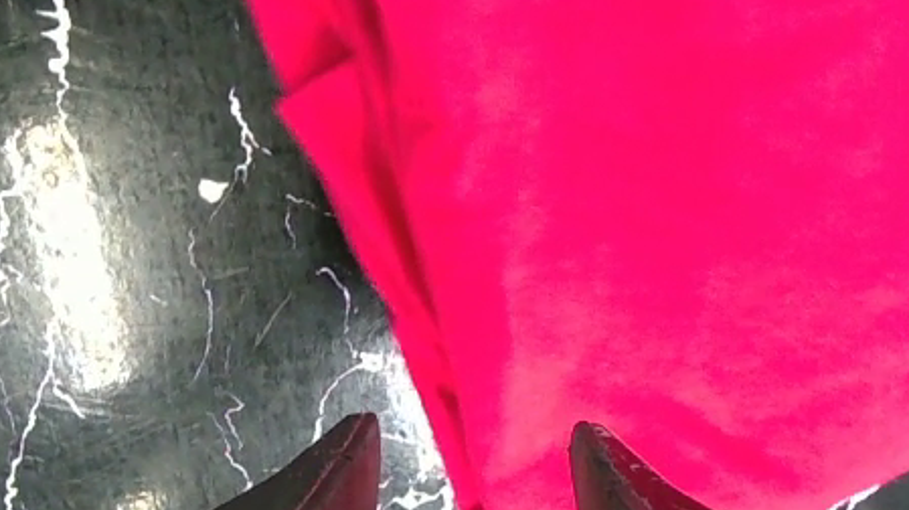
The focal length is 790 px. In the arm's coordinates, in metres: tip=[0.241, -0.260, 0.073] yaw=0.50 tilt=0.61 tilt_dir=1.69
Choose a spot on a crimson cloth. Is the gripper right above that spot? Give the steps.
Crimson cloth: pixel (650, 120)
Going straight down, the gripper lands at: (433, 374)
Gap right in the picture ≈ 0.048 m
Gap up in the picture ≈ 0.058 m
Picture right, in the arm's axes = (cos(yaw), sin(yaw)) = (cos(0.50), sin(0.50)) = (0.878, 0.479)
Picture up, in the arm's axes = (-sin(yaw), cos(yaw)) = (-0.479, 0.878)
Move = gap right × picture right + gap up × picture up = 0.048 × (0.878, 0.479) + 0.058 × (-0.479, 0.878) = (0.014, 0.074) m
New position = tip + move = (0.241, -0.260) + (0.014, 0.074) = (0.255, -0.186) m
Distance to move = √(0.014² + 0.074²) = 0.075 m
Lined up (within 0.02 m)? 0.075 ≥ 0.02, so no
